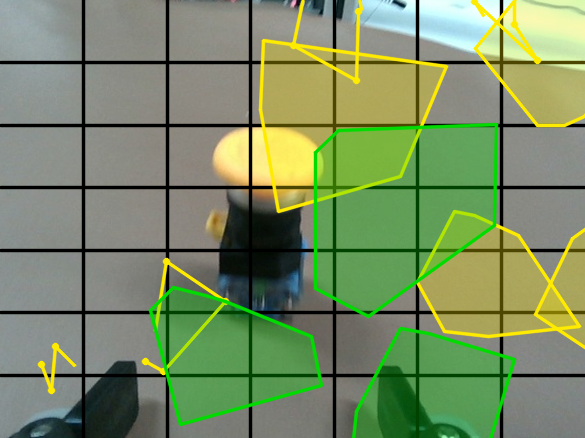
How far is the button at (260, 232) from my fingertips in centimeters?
Approx. 6.6 centimeters.

